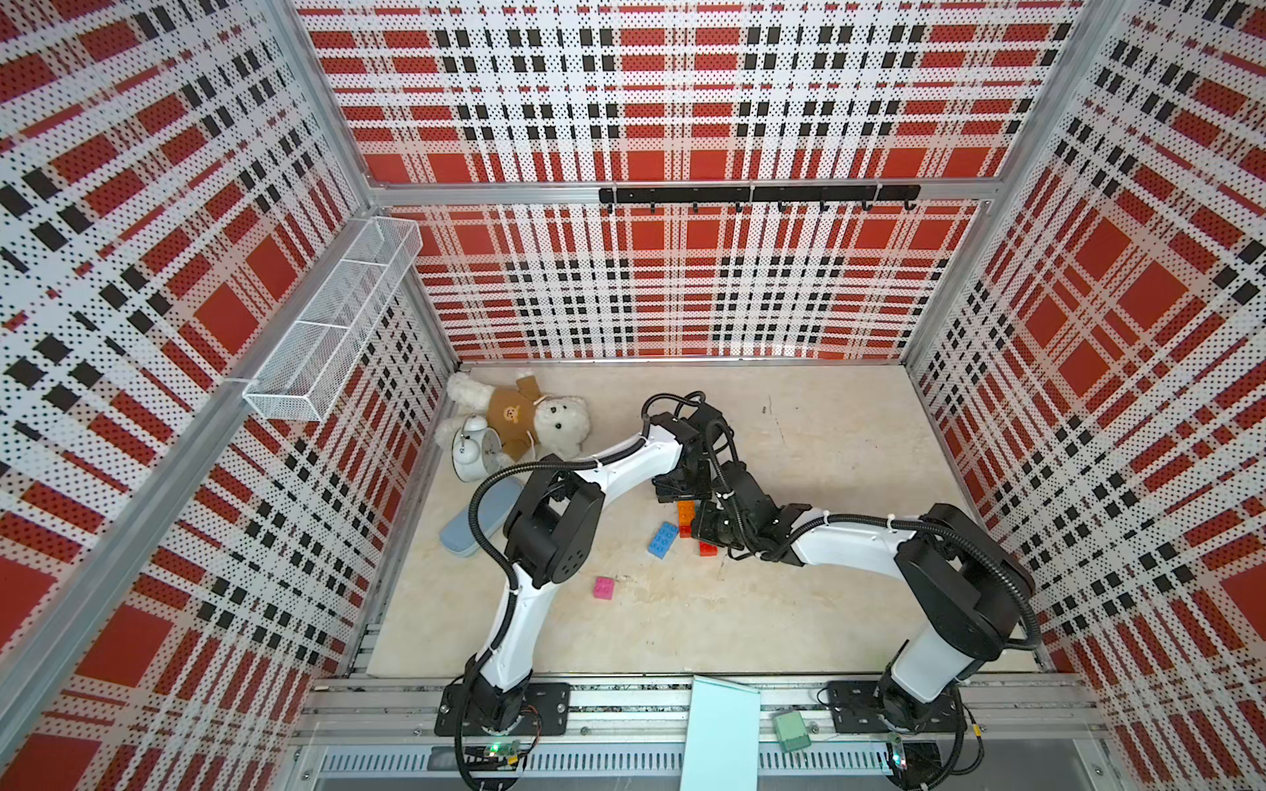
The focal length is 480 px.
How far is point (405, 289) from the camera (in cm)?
105.1
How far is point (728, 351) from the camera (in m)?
1.275
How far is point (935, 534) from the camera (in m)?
0.519
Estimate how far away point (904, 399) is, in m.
1.180
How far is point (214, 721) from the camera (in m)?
0.606
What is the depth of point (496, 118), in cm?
82.6
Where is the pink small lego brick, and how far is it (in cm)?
(603, 586), 86.2 cm
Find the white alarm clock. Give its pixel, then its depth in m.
(476, 453), 0.928 m
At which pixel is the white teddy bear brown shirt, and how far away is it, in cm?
(529, 424), 102.9 cm
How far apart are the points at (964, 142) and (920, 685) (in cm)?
89.1
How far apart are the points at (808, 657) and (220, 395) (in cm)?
92.7
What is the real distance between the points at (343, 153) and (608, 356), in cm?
67.6
